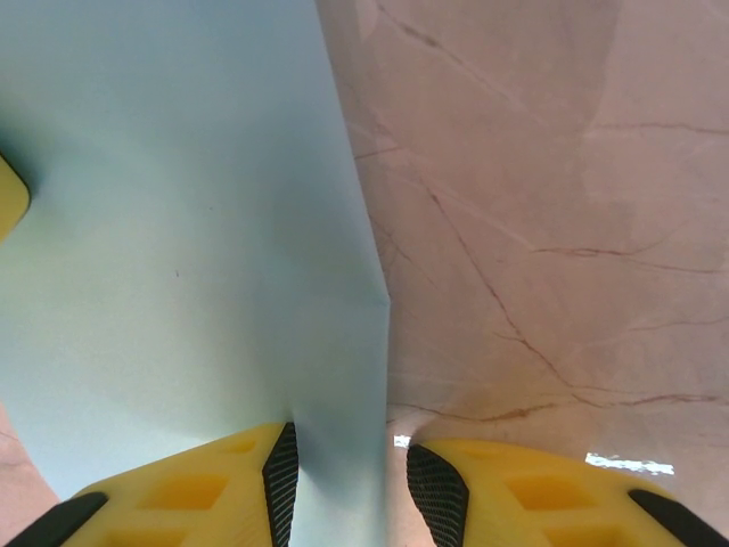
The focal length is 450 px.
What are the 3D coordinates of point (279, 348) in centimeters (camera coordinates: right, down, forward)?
(-1.4, 1.3, 8.1)

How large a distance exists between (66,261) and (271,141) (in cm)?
4.9

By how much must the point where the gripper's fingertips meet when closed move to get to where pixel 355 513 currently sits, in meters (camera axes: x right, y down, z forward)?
(-0.002, 0.018, 0.006)

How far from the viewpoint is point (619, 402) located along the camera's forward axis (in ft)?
0.235

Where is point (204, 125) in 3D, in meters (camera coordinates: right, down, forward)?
(-0.022, -0.022, 0.064)

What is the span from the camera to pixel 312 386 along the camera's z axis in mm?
84

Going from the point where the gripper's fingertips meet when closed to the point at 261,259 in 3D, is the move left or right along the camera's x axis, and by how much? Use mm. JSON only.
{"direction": "left", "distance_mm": 17}

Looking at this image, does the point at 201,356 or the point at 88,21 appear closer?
the point at 88,21

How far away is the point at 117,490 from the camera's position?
0.206 ft

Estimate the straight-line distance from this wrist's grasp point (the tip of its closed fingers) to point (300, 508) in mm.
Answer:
26

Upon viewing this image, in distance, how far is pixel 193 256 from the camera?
76mm

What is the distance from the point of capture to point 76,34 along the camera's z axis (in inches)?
2.43

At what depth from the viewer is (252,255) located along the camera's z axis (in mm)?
73

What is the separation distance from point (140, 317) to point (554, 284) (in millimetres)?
73

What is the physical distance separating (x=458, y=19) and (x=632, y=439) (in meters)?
0.071

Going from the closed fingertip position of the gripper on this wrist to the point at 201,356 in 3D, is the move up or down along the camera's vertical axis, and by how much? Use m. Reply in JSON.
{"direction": "up", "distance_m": 0.019}

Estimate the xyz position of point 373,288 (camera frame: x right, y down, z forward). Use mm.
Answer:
(2, 2, 71)

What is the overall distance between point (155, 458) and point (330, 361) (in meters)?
0.058

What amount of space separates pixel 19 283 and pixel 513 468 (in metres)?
0.097

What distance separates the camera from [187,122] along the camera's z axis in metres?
0.064

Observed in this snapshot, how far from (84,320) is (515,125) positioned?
8.6 cm

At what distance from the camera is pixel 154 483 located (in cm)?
6.6

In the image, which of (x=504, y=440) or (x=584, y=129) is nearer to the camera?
(x=584, y=129)

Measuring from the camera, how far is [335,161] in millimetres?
63

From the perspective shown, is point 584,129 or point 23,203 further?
point 23,203
